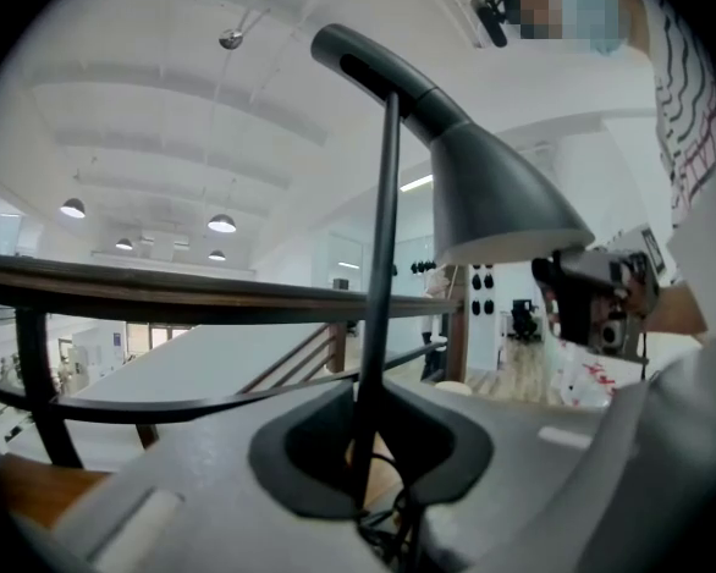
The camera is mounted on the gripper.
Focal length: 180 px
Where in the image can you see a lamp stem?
376,284
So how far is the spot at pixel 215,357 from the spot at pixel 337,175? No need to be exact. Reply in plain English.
That's roughly 2.6 m.
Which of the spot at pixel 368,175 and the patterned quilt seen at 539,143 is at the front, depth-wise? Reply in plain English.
No patterned quilt in view, so I can't say.
